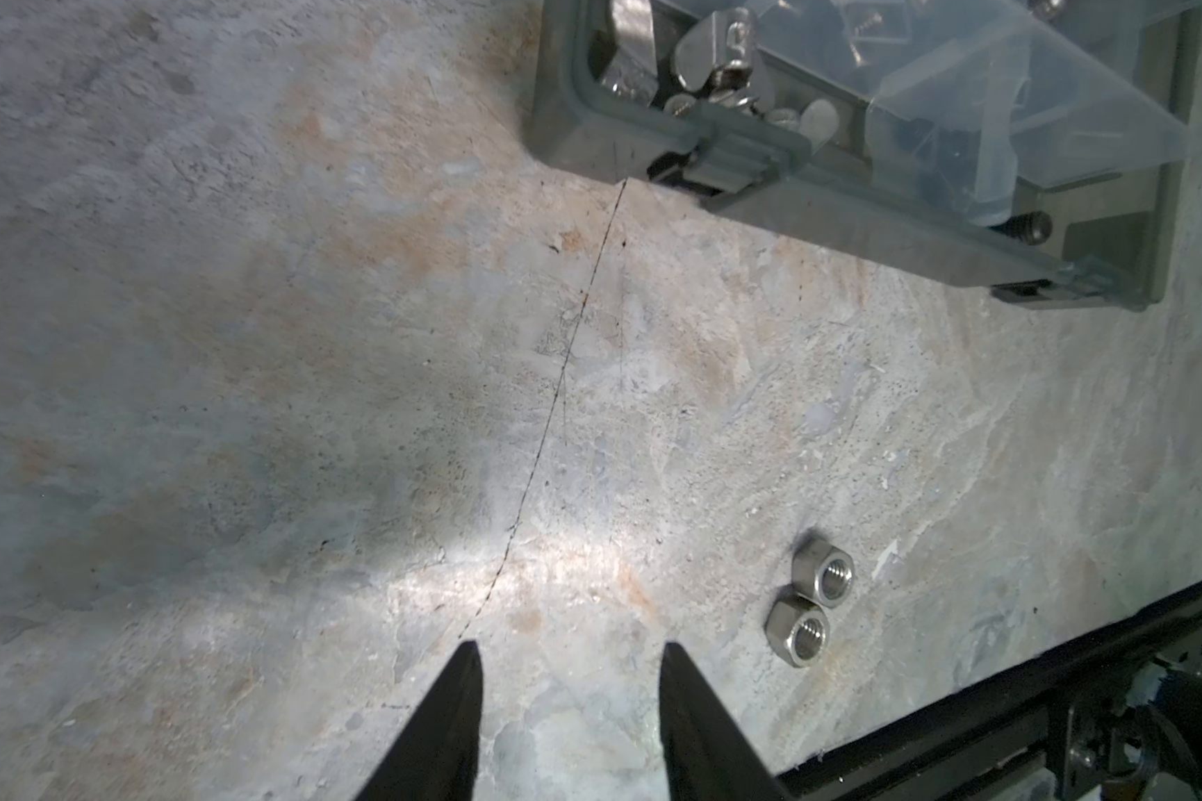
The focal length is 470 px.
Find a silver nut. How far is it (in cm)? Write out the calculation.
Pixel: (798, 622)
Edge pixels: (782, 658), (810, 602)
Apparent span = √((810 − 782)² + (658 − 602)²) = 63 px
Actual span ≈ 2.5 cm
Depth = focal length × actual span / apparent span = 470 × 2.5 / 63 = 18.7 cm
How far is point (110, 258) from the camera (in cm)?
11.6
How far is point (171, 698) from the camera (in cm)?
12.7
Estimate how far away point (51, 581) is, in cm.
11.6
